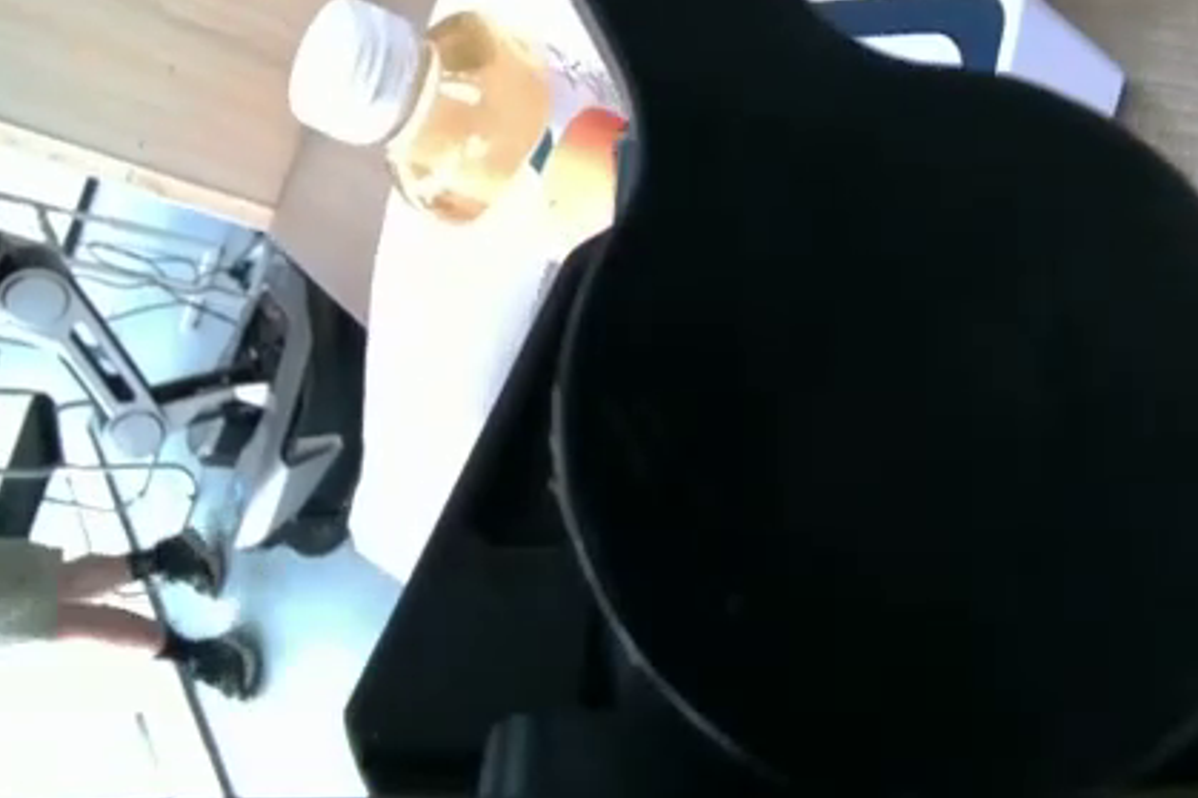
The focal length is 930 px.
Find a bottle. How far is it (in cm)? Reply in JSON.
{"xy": [458, 95], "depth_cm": 28.2}
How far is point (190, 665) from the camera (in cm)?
247.3
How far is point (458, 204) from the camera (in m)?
0.299
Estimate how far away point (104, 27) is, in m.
0.698
